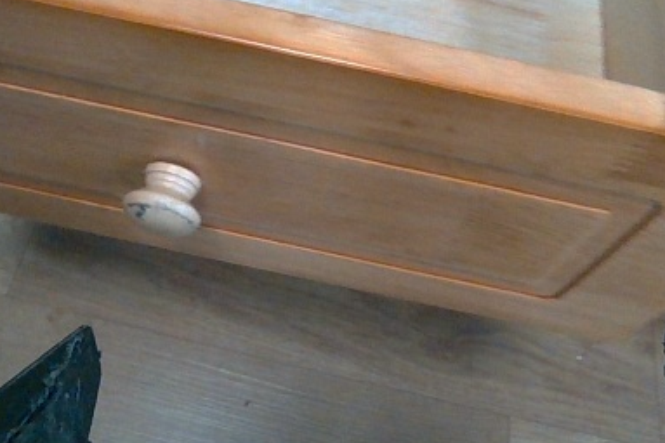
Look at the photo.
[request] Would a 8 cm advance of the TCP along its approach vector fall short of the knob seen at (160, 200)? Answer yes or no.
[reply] Yes.
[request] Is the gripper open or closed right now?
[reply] Can't tell; only one dark tip shows.
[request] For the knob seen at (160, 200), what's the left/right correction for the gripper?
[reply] Left: 5.6 cm.
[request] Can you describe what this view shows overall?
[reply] A wooden drawer with a round, pale knob on its front is seen from above, and it appears to be pulled open. Below it is a wood-look floor in a greyish brown. A dark, pointed piece, probably part of the gripper, pokes in at the lower left corner.
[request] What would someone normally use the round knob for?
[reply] It is for gripping to pull the drawer open or push it shut.
